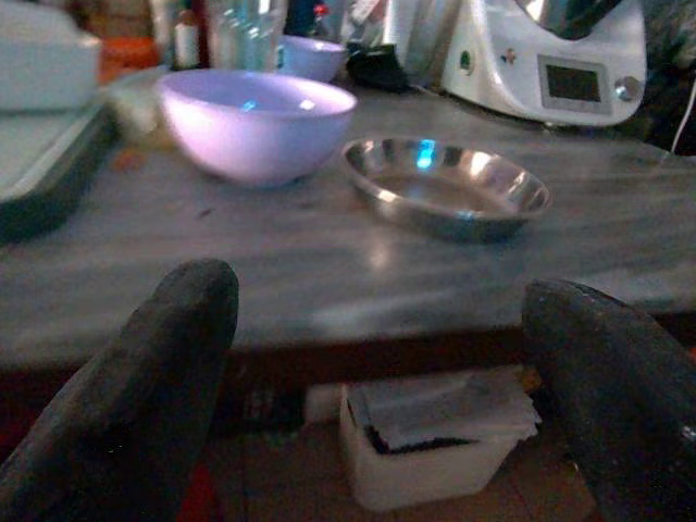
Estimate, in the real 3D scene, the distance from point x=112, y=218 to point x=38, y=274. Use centimetres.
~6.3 centimeters
How far from the camera would you say point x=112, y=218 is? Use centimetres.
~26.2 centimeters
Report the depth value at point x=454, y=109. Use centimetres.
~68.5 centimeters
